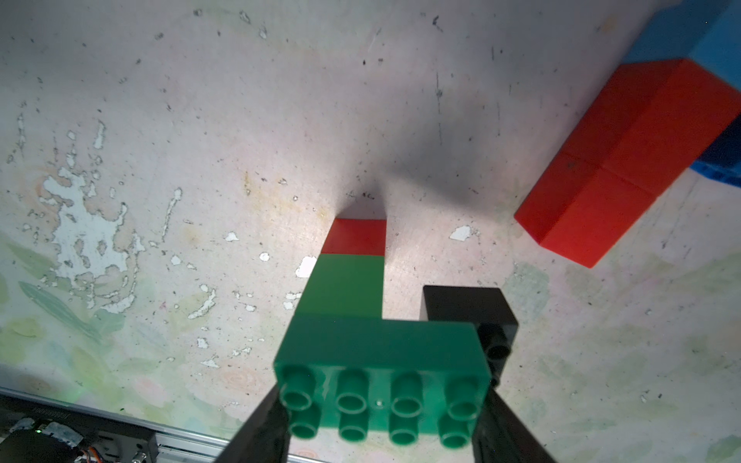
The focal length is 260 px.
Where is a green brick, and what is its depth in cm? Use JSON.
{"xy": [405, 375], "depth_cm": 7.3}
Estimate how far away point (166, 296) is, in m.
0.196
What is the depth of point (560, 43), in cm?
11.7
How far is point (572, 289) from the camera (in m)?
0.175
